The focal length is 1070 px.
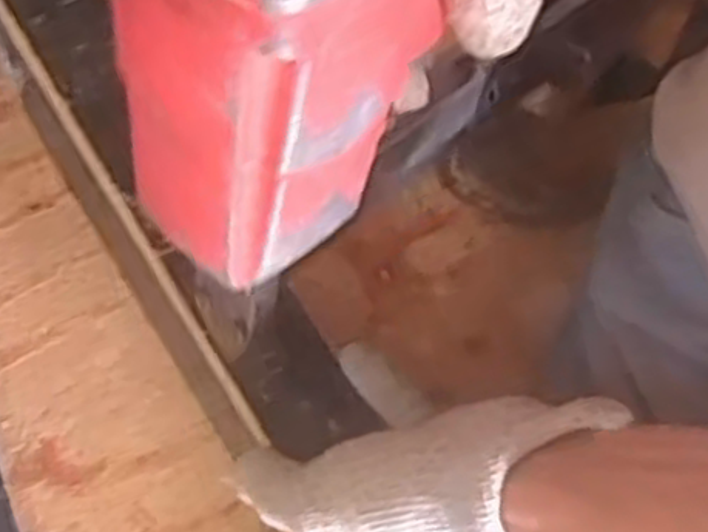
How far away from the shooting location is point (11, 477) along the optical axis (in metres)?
0.476

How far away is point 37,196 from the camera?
1.691ft

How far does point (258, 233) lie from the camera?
315 mm

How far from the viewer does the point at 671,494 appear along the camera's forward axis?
1.115 feet

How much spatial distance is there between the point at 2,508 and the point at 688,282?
295 millimetres

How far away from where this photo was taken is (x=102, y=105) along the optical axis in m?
0.474

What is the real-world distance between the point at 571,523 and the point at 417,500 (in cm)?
5.1

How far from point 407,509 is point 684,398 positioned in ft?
0.425

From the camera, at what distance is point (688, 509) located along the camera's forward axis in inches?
13.21

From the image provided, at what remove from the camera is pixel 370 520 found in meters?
0.376

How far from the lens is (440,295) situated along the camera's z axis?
54.3 cm

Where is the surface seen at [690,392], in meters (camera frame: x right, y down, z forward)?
(0.126, 0.049, 0.436)

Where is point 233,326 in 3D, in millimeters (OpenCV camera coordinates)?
(-47, 23, 410)

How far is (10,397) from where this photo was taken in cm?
48.5

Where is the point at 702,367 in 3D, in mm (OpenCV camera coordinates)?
(131, 39, 440)

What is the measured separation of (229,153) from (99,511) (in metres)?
0.258
